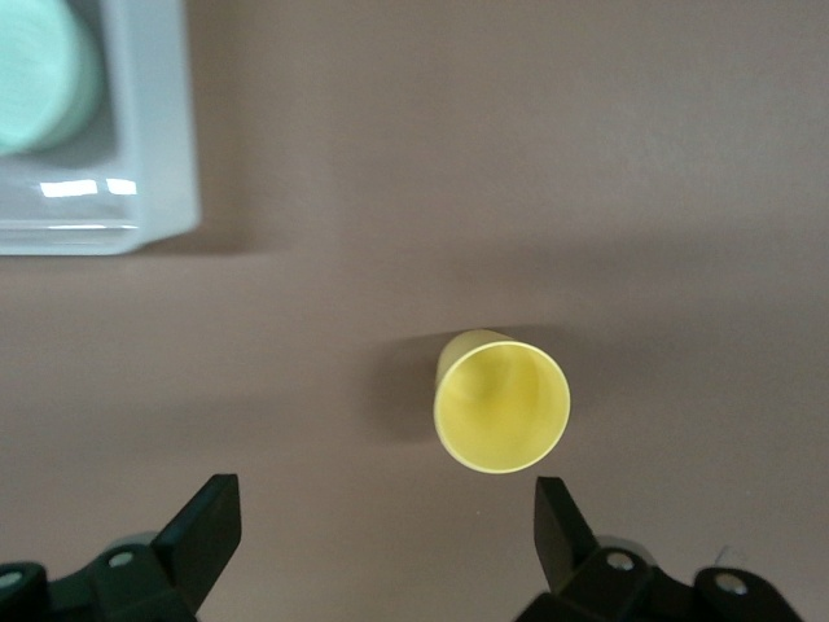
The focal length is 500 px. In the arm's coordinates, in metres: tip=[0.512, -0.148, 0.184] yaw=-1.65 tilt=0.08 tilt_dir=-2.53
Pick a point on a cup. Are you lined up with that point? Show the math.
Cup: pixel (501, 395)
Spot straight below the gripper: (390, 364)
Offset right in the image ≈ 0.078 m
Offset up in the image ≈ -0.023 m
Image right, in the arm's axes = (cos(yaw), sin(yaw)) = (cos(-1.65), sin(-1.65)) = (-0.079, -0.997)
Image up, in the arm's axes = (-sin(yaw), cos(yaw)) = (0.997, -0.079)
Move = offset right × image right + offset up × image up = 0.078 × (-0.079, -0.997) + (-0.023) × (0.997, -0.079) = (-0.029, -0.076) m
Target = tip + move = (0.512, -0.148) + (-0.029, -0.076) = (0.483, -0.224) m
Length of the move = √((-0.029)² + (-0.076)²) = 0.081 m
Lined up (within 0.02 m)? 0.081 ≥ 0.02, so no
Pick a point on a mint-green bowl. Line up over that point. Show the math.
Mint-green bowl: pixel (49, 58)
Spot straight below the gripper: (390, 364)
Offset right in the image ≈ -0.194 m
Offset up in the image ≈ 0.195 m
Image right, in the arm's axes = (cos(yaw), sin(yaw)) = (cos(-1.65), sin(-1.65)) = (-0.079, -0.997)
Image up, in the arm's axes = (-sin(yaw), cos(yaw)) = (0.997, -0.079)
Move = offset right × image right + offset up × image up = -0.194 × (-0.079, -0.997) + 0.195 × (0.997, -0.079) = (0.210, 0.178) m
Target = tip + move = (0.512, -0.148) + (0.210, 0.178) = (0.722, 0.030) m
Length of the move = √(0.210² + 0.178²) = 0.275 m
Lined up already (within 0.02 m)? 0.275 ≥ 0.02, so no
